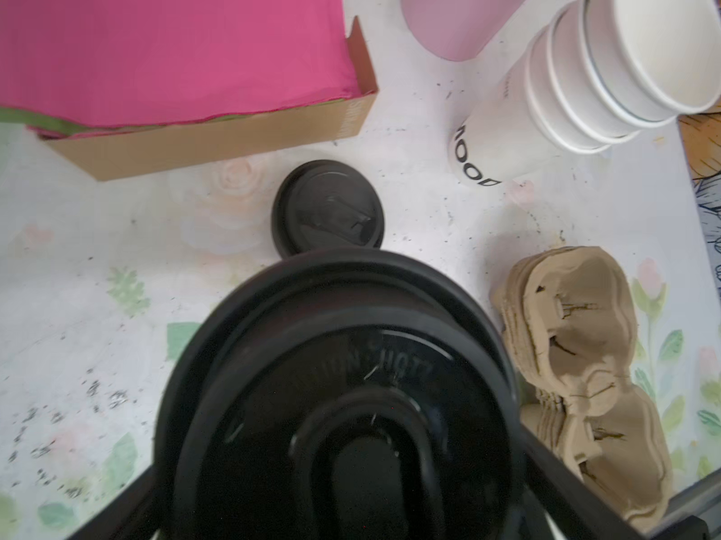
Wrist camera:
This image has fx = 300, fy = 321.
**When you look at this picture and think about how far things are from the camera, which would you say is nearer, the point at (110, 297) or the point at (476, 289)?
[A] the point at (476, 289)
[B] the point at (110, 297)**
[B] the point at (110, 297)

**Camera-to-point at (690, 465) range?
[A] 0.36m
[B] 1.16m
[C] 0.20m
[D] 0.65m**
[A] 0.36m

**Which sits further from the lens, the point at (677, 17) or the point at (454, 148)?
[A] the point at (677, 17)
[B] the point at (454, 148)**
[B] the point at (454, 148)

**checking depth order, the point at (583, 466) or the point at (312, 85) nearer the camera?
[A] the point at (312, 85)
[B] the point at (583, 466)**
[A] the point at (312, 85)

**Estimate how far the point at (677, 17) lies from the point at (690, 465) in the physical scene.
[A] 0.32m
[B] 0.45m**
[B] 0.45m

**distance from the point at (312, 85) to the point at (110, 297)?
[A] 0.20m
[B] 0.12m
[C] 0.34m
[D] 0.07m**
[A] 0.20m

